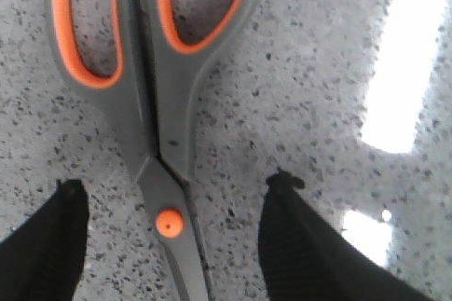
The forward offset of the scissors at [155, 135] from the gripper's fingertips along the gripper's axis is 54 mm.
